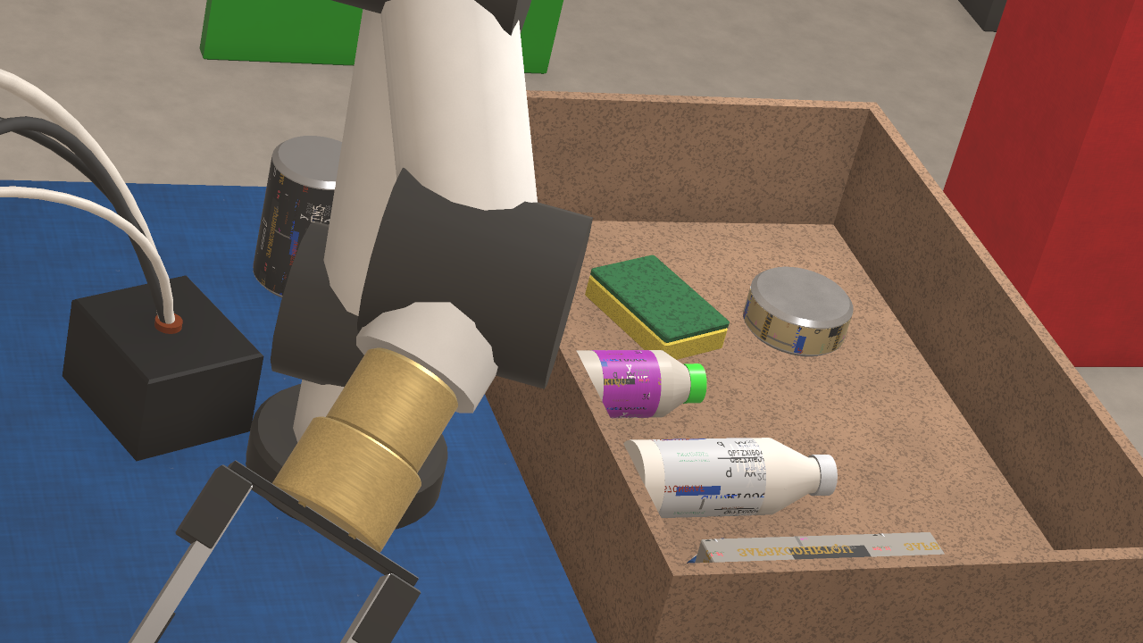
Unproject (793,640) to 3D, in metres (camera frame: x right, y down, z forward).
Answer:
(0.144, 0.207, 1.701)

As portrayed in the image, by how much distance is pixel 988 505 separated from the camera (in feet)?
6.493

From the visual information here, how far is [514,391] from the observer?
1.904 m

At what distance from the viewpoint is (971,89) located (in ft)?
15.636

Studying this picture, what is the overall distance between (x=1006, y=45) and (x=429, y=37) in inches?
101.29

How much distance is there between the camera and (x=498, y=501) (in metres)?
1.859

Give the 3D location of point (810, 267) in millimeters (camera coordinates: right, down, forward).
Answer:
(202, -46, 2216)

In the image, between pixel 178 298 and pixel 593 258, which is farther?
pixel 593 258

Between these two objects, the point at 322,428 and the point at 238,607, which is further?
the point at 238,607

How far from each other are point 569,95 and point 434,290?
2.149 ft

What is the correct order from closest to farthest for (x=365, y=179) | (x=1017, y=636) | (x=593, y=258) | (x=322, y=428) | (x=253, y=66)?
(x=322, y=428) < (x=365, y=179) < (x=1017, y=636) < (x=593, y=258) < (x=253, y=66)

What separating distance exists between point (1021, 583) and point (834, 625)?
0.434 feet

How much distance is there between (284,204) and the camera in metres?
1.970

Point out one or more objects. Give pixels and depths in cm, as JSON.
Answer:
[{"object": "sponge", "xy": [656, 307], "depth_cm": 206.1}]

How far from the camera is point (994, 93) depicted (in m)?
4.009

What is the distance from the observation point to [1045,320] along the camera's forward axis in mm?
3955

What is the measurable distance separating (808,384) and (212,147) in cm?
212.8

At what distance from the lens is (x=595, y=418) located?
175.7cm
